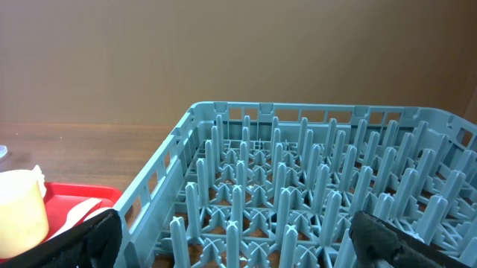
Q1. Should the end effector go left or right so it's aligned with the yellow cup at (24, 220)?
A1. Left

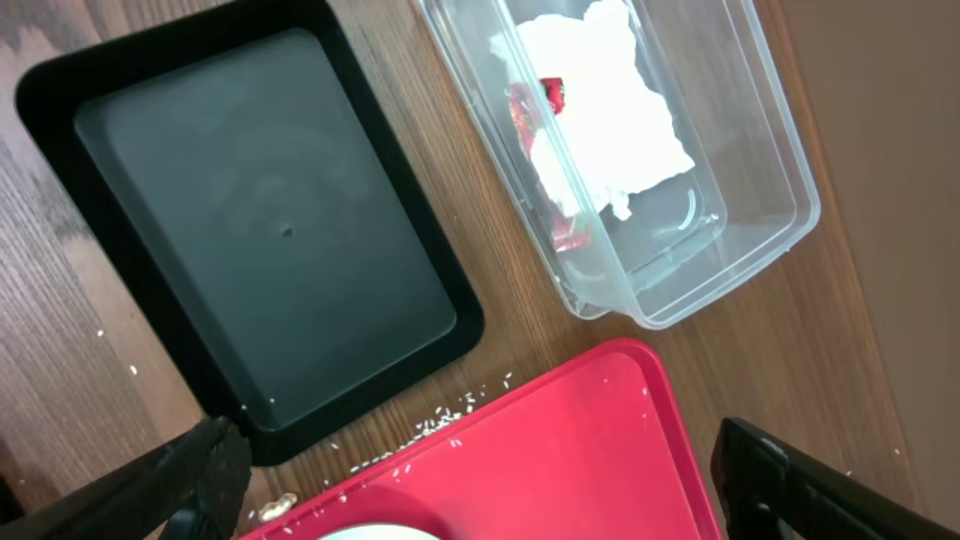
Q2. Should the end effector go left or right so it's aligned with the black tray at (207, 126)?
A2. Left

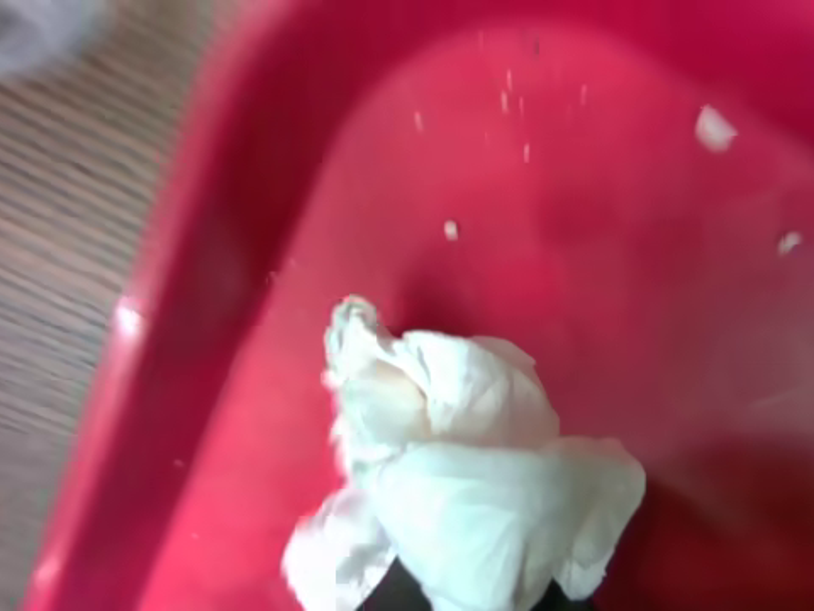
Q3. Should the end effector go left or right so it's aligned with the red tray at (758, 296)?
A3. Right

